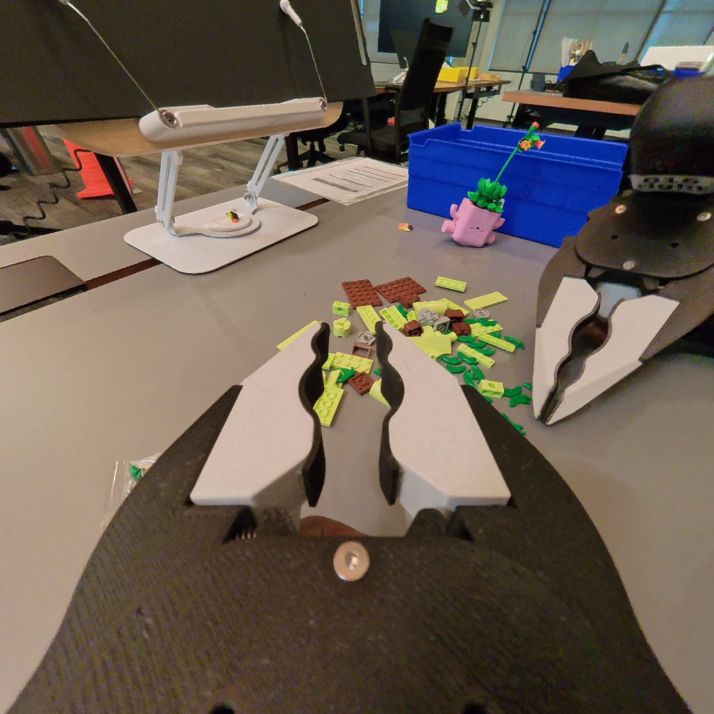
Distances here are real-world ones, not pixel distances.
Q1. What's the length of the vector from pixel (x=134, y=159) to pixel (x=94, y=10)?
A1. ~152.4 inches

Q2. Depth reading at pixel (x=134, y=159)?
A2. ~118.1 inches

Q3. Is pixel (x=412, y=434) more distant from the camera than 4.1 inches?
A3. no

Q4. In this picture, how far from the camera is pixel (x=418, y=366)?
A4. ~4.1 inches

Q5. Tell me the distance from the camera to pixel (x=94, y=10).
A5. ~8.2 inches

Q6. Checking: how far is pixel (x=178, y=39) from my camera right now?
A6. ~9.7 inches

